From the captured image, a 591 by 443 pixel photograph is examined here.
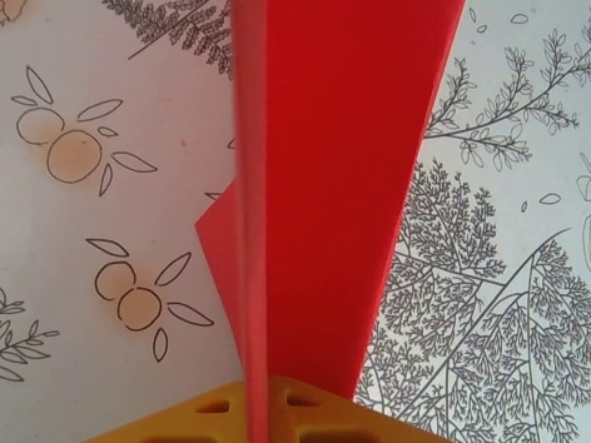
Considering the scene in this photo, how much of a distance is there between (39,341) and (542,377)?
131 millimetres

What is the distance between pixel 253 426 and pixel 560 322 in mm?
117

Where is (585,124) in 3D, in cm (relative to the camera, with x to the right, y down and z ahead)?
(9.7, -3.3, 17.3)

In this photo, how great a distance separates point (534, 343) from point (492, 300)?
18 millimetres

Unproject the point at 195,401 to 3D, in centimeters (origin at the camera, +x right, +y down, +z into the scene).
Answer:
(-1.6, 3.0, 8.0)

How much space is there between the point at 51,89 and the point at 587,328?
0.161 meters

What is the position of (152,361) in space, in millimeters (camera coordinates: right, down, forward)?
(-31, 30, 103)

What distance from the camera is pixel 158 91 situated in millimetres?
117

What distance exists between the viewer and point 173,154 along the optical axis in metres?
0.115

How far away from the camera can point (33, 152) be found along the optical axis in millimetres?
103

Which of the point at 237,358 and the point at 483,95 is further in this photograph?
the point at 483,95

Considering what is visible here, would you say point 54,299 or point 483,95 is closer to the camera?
point 54,299

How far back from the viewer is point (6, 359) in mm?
93

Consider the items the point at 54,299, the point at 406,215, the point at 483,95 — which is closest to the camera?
the point at 54,299

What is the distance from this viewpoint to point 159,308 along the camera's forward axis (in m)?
0.106

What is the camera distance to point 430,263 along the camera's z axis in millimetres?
137

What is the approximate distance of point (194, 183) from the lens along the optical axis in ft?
0.379

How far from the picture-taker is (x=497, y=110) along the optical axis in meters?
0.159

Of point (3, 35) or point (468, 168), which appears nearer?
point (3, 35)

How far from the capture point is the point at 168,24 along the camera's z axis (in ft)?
0.399

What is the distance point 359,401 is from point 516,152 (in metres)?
0.092

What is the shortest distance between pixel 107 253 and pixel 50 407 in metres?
0.033

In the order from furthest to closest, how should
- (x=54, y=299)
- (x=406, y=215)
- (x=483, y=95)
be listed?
(x=483, y=95) > (x=406, y=215) > (x=54, y=299)
